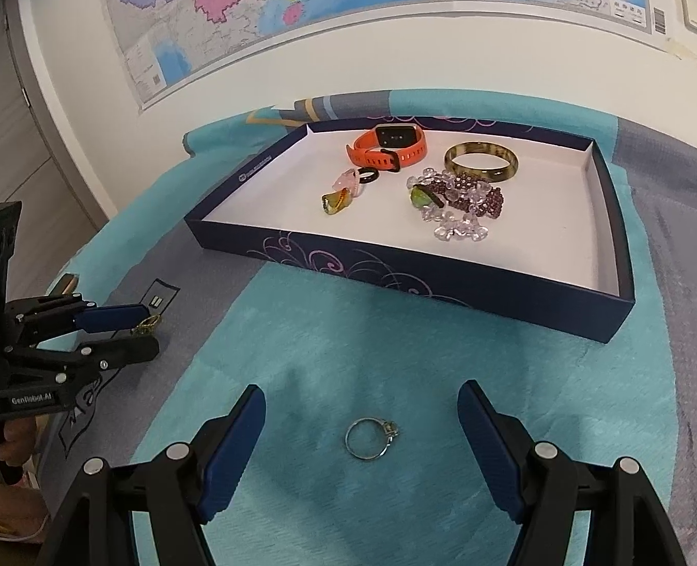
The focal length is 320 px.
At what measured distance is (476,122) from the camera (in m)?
0.238

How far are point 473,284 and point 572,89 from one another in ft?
0.914

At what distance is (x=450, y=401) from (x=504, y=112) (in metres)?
0.292

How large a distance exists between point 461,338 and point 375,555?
0.100 metres

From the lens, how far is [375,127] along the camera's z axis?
282 millimetres

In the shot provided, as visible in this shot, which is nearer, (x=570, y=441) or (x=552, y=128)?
(x=570, y=441)

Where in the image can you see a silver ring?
(371, 439)

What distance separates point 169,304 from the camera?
0.210m

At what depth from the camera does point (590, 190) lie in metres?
0.184

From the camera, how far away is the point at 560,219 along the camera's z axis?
17.2 cm

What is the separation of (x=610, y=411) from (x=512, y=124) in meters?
0.233

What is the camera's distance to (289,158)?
1.032ft

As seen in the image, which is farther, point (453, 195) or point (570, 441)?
point (453, 195)

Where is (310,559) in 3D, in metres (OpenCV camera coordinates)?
(-0.016, 0.102, 0.084)

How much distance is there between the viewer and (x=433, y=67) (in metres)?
0.286

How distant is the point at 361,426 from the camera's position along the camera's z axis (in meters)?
0.120

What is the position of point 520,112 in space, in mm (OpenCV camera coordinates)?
(170, -177, 254)
